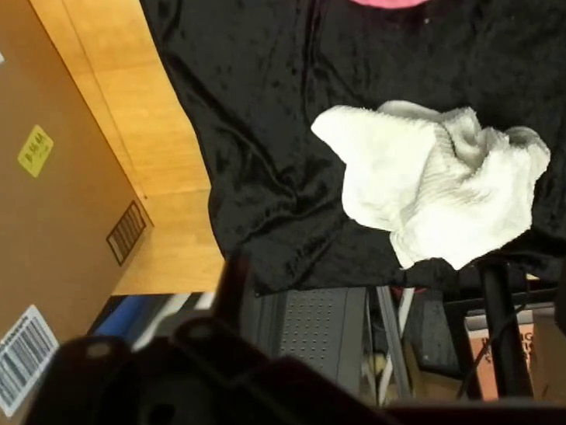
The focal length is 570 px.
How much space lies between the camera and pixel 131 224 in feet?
2.121

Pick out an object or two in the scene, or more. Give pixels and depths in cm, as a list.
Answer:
- crumpled white cloth (442,178): 51.0 cm

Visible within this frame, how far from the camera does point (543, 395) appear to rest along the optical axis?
0.998 meters

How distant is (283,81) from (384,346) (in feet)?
4.746

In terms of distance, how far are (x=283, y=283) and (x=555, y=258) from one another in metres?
0.307

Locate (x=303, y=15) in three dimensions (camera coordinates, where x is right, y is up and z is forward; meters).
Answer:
(0.018, 0.178, 0.511)

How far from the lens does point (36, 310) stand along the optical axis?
49.9 cm

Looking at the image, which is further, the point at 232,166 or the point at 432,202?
the point at 232,166

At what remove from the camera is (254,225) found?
2.143 feet

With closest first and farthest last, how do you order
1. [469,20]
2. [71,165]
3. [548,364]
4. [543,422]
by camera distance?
1. [543,422]
2. [469,20]
3. [71,165]
4. [548,364]

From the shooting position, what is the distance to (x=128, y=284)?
755mm

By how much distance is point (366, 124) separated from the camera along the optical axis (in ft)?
1.757

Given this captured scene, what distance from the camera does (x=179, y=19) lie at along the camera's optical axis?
0.534m

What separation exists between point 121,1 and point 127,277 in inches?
14.06

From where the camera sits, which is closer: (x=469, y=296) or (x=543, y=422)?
(x=543, y=422)

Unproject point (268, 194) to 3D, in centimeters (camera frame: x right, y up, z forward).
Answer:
(-1.6, 2.0, 62.7)

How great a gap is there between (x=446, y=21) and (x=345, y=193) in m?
0.198

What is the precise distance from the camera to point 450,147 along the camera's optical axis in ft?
1.642
